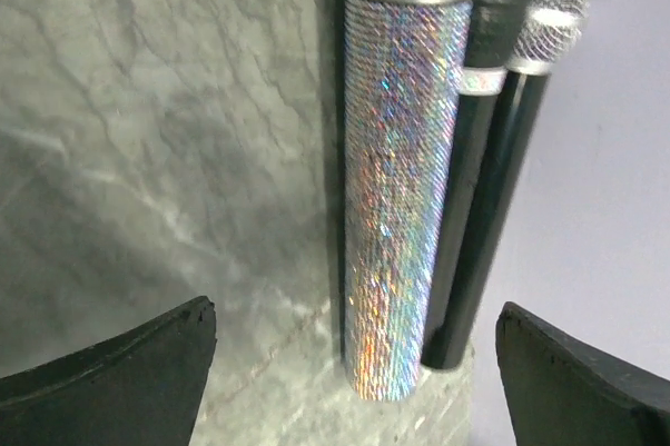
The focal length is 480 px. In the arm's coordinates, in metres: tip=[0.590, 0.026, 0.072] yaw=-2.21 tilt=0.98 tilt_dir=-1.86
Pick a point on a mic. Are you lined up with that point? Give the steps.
Mic: at (406, 15)
Spot straight below the gripper: (246, 253)
Gap right in the image ~ 0.040 m
Gap up in the image ~ 0.077 m
Image right, in the arm's axes = (cos(yaw), sin(yaw)) = (cos(-2.21), sin(-2.21)) = (-0.597, -0.803)
Image up, in the arm's axes = (-sin(yaw), cos(yaw)) = (0.803, -0.597)
Move = gap right * image right + gap up * image up = 0.040 * (-0.597, -0.803) + 0.077 * (0.803, -0.597) = (0.038, -0.078) m
Target = tip + move = (0.590, 0.026) + (0.038, -0.078) = (0.628, -0.052) m
Distance to move = sqrt(0.038**2 + (-0.078)**2) = 0.087 m
Lined up (within 0.02 m)? 0.087 >= 0.02, so no
